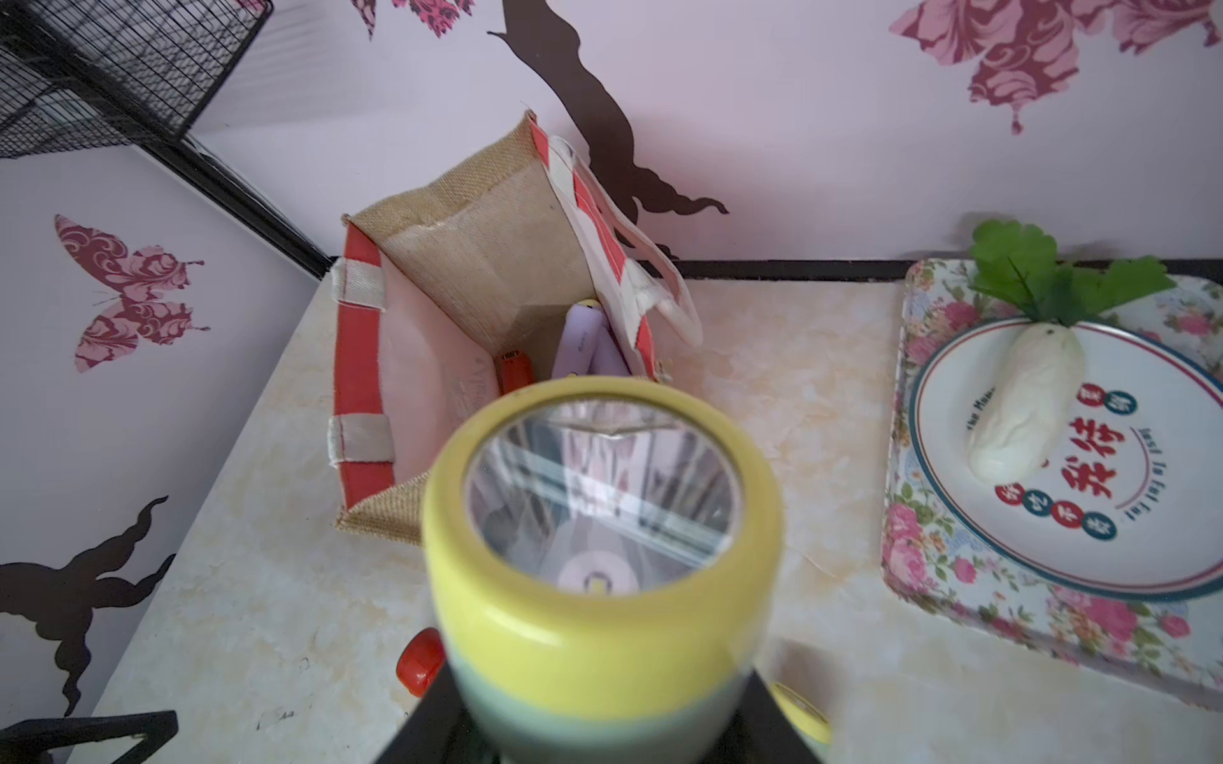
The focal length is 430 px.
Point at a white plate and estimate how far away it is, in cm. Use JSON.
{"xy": [977, 522], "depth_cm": 33.1}
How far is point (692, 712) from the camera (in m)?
0.054
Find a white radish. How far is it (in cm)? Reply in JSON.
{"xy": [1026, 396], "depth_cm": 31.6}
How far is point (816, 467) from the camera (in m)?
0.391
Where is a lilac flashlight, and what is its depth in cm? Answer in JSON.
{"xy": [581, 334], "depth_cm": 44.6}
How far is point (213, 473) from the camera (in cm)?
66.7
